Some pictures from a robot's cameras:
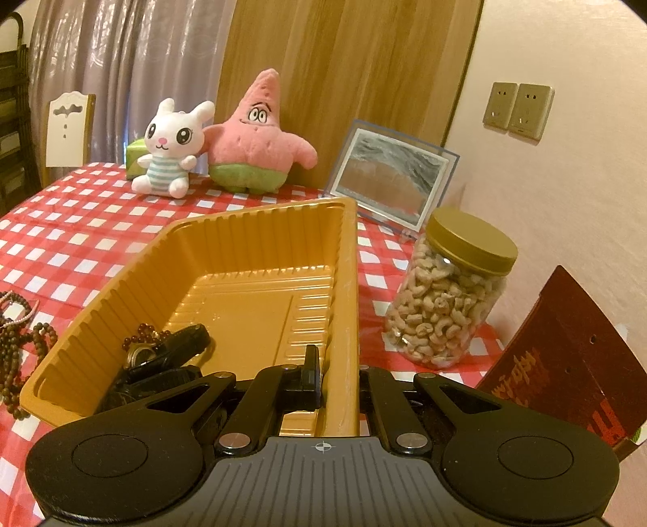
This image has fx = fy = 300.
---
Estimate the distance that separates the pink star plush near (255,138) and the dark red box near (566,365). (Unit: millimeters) In the real scene, the pink star plush near (255,138) and the dark red box near (566,365) are separated by 519 mm, point to point.
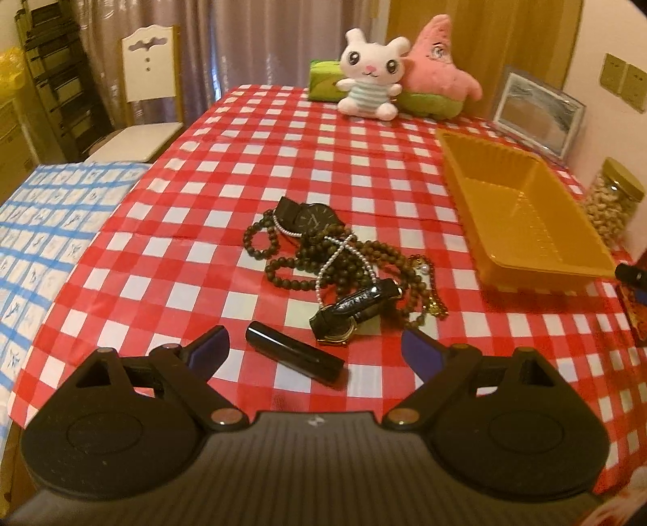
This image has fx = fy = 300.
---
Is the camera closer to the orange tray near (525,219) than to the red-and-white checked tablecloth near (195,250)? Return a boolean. False
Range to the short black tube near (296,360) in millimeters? The depth of the short black tube near (296,360) is 206 mm.
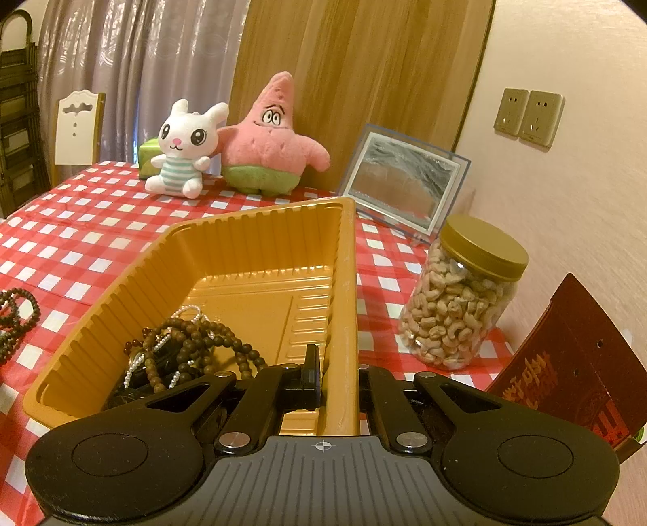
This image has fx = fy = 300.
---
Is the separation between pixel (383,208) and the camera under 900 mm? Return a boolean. True
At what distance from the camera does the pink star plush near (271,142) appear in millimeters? Looking through the camera, the pink star plush near (271,142) is about 480 mm away.
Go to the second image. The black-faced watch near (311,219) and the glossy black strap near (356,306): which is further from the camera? Of the black-faced watch near (311,219) and the glossy black strap near (356,306), the one with the larger depth is the black-faced watch.
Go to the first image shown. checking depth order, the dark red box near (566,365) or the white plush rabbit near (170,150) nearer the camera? Of the dark red box near (566,365) and the white plush rabbit near (170,150), the lower depth value goes to the dark red box.
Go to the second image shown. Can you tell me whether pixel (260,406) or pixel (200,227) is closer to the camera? Of pixel (260,406) and pixel (200,227), the camera is closer to pixel (260,406).
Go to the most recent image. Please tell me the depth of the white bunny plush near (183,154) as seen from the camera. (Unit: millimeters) In camera coordinates, the white bunny plush near (183,154) has a depth of 442 mm.
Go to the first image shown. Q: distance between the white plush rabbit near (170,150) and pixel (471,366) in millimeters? The Euclidean distance from the white plush rabbit near (170,150) to pixel (471,366) measures 537 mm.
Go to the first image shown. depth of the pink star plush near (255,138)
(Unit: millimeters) The camera sees the pink star plush near (255,138) at a depth of 471 mm.
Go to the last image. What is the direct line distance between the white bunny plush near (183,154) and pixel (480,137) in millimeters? The vector from the white bunny plush near (183,154) to pixel (480,137) has a length of 549 mm.
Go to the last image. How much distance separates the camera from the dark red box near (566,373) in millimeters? Relative to the camera, the dark red box near (566,373) sits at a depth of 119 mm.
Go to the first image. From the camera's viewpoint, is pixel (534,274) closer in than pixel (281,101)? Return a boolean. True
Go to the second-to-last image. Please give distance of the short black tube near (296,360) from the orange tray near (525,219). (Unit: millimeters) The orange tray near (525,219) lies at a distance from the short black tube near (296,360) of about 377 mm.
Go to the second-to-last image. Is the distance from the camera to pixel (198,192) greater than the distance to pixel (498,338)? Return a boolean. True
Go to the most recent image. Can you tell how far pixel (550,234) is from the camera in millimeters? The camera is separated from pixel (550,234) by 295 mm.
